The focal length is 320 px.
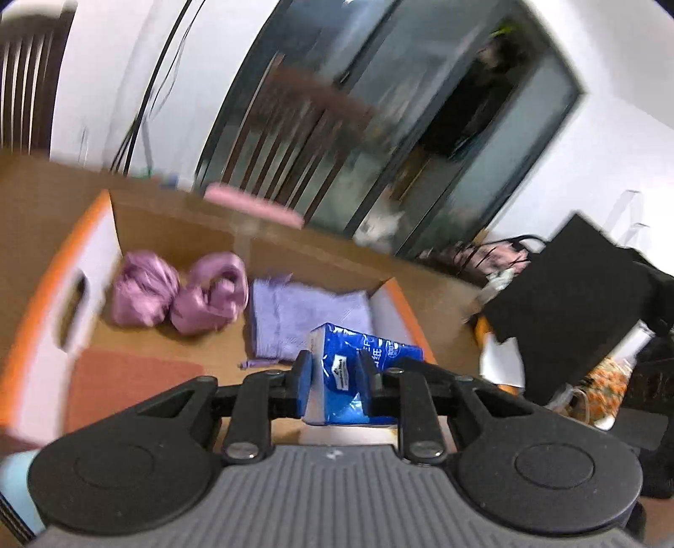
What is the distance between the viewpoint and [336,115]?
3.159 ft

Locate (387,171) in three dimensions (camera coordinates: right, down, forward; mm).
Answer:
(355, -744, 2021)

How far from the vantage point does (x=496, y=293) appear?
654 millimetres

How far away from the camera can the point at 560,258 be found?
0.501 m

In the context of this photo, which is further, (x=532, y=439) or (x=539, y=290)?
(x=539, y=290)

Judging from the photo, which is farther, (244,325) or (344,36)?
(344,36)

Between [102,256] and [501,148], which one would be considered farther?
[501,148]

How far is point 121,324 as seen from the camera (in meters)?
0.218

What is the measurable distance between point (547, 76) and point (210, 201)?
2.654 m

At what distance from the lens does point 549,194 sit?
2.191 m

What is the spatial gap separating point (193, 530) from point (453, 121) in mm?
2498

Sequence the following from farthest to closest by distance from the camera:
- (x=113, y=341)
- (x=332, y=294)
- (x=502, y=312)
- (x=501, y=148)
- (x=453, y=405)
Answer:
1. (x=501, y=148)
2. (x=502, y=312)
3. (x=332, y=294)
4. (x=113, y=341)
5. (x=453, y=405)

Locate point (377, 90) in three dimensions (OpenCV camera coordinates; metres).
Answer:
(0.256, -1.164, 1.652)

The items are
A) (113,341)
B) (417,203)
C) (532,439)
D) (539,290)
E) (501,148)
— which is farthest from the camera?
(417,203)

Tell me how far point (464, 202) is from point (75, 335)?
2.615m

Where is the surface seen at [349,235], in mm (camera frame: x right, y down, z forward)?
(104, -337, 2290)

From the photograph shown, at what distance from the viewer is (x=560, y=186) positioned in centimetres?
214.3

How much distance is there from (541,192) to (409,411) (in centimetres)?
287.9

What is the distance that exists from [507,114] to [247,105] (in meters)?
1.827

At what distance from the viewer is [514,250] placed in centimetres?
180.1

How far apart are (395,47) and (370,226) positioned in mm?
1406

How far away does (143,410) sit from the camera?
0.069m

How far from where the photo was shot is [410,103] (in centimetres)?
173.8
